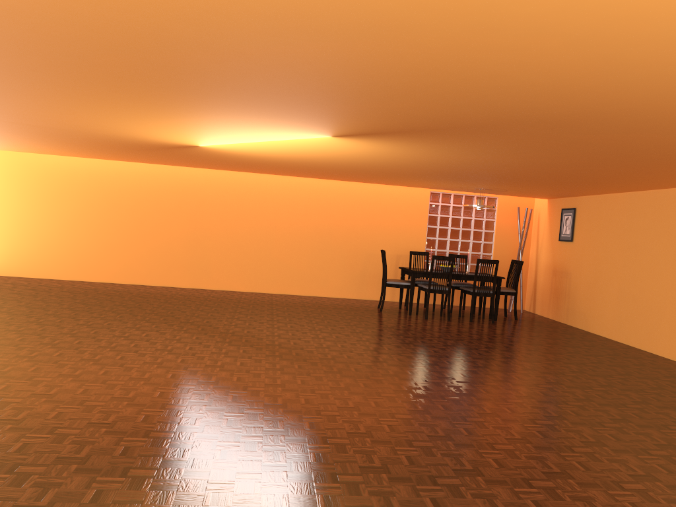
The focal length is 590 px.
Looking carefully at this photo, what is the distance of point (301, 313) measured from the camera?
6895 millimetres

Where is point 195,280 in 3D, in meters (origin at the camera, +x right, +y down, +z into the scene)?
(-2.08, 0.40, 8.54)

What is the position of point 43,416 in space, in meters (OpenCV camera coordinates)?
(-1.44, 0.80, 2.86)

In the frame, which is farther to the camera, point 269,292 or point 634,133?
point 269,292

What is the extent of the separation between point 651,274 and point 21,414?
593cm

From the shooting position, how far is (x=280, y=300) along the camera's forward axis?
801cm

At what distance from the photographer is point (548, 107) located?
2913 millimetres

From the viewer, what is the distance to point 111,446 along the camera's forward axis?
101 inches

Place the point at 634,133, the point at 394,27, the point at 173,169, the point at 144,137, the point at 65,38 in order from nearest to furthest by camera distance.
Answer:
the point at 394,27 < the point at 65,38 < the point at 634,133 < the point at 144,137 < the point at 173,169

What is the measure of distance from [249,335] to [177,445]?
2723mm

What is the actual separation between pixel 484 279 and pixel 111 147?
15.3 feet

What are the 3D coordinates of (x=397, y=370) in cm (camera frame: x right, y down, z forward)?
(45, 88, 444)

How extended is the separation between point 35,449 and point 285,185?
6.43 metres

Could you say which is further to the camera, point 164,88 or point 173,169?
point 173,169

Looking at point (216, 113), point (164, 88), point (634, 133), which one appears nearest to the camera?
point (164, 88)

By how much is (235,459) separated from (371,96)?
6.07ft

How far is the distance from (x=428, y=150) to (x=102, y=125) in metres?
2.65

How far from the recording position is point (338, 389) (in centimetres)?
377

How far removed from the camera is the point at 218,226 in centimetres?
854

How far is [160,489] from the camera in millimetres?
2199

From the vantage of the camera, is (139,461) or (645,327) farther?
(645,327)

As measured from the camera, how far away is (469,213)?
898 centimetres

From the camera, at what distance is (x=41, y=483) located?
2.17m
